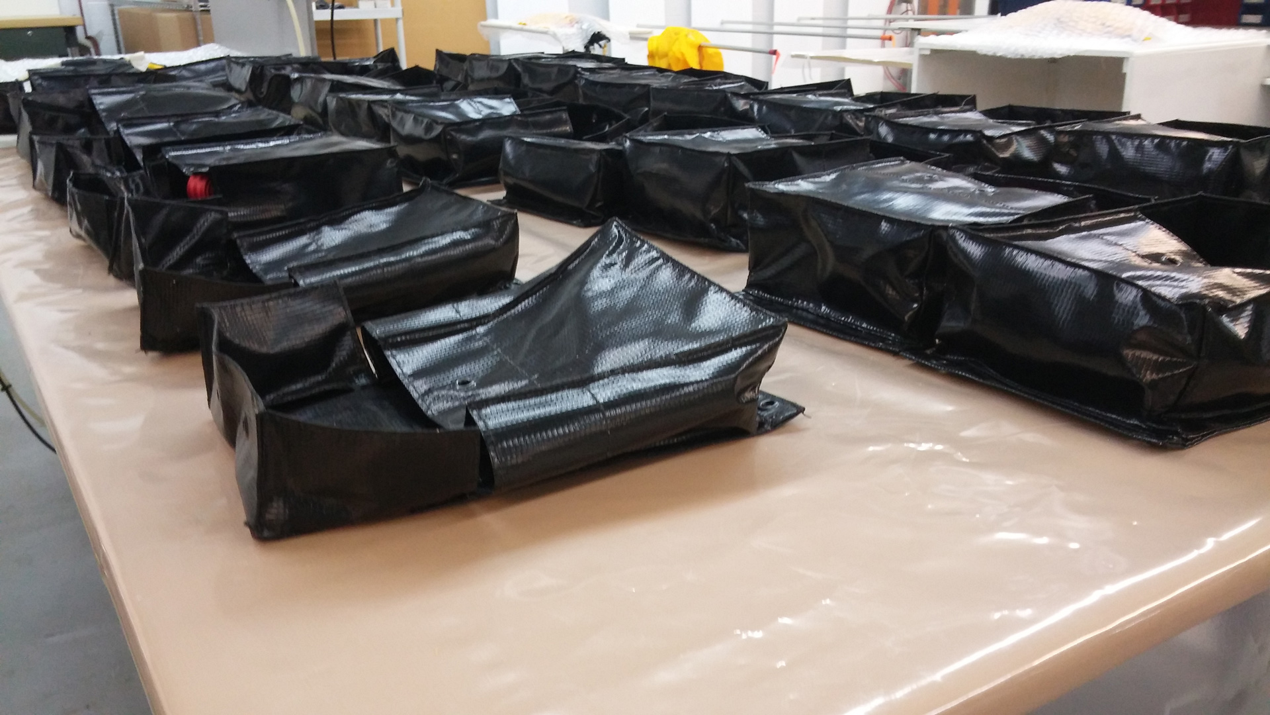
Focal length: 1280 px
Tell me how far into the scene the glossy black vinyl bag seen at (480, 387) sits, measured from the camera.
84.8 centimeters.
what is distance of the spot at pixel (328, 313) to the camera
88.1 centimeters.
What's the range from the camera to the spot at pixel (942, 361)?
95.4 centimeters.
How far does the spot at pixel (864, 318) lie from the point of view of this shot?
100.5 centimeters.
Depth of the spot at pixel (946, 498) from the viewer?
82.8 centimeters.
